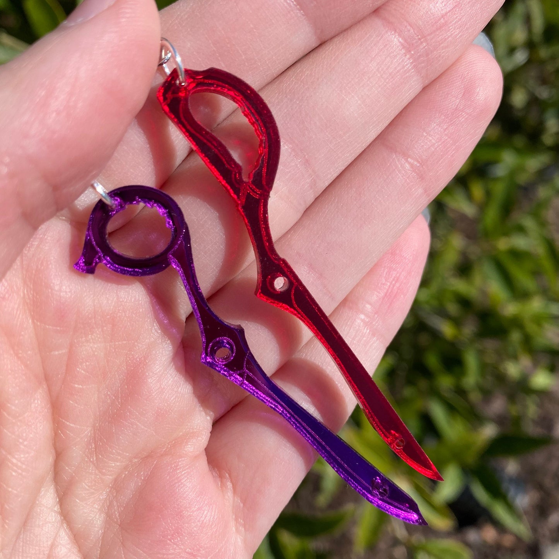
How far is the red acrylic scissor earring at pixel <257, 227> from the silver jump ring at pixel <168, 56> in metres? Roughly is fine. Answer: 0.03
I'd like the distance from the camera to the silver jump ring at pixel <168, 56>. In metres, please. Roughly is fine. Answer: 0.14
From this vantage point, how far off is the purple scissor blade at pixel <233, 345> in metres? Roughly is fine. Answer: 0.15
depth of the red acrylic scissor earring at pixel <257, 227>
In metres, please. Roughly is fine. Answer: 0.15
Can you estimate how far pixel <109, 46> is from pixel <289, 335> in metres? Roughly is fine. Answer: 0.06
